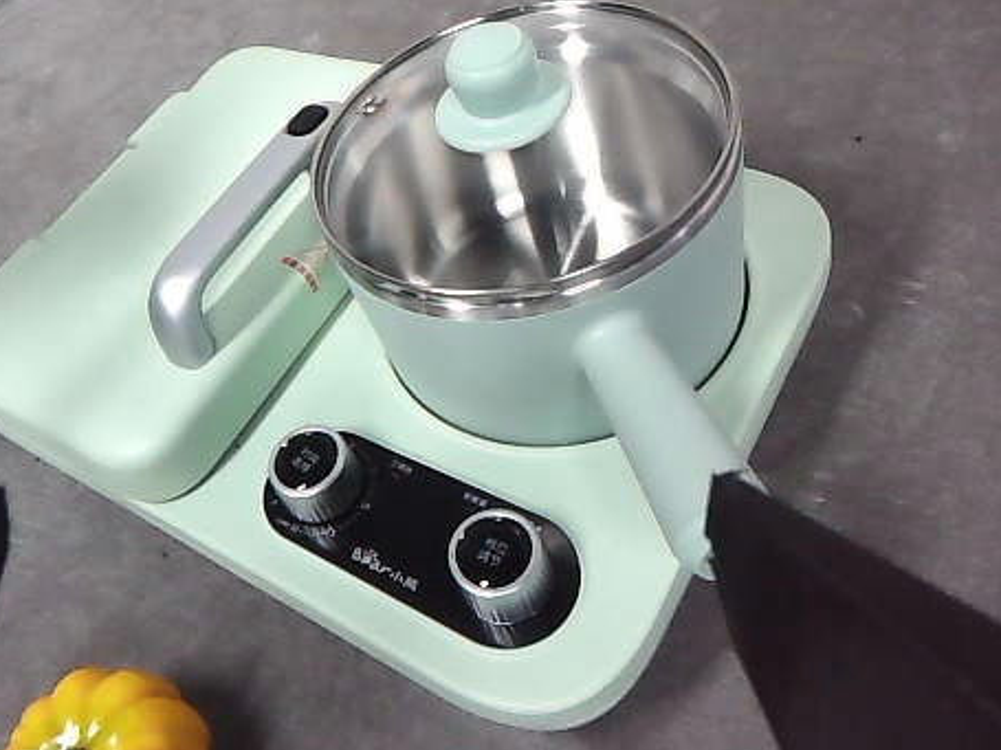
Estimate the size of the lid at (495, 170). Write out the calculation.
Physical size ≈ 15.3 cm
Edges: (327, 233), (729, 84)
Apparent size = sqrt((729 - 327)^2 + (233 - 84)^2) = 429 px
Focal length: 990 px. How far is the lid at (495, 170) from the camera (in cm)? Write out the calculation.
Depth = focal length * physical size / apparent size = 990 * 15.3 / 429 = 35.3 cm
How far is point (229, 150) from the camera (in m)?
0.51
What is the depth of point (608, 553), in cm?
34.5
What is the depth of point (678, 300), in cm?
33.4
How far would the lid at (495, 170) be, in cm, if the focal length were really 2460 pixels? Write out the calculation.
Depth = focal length * physical size / apparent size = 2460 * 15.3 / 429 = 87.7 cm
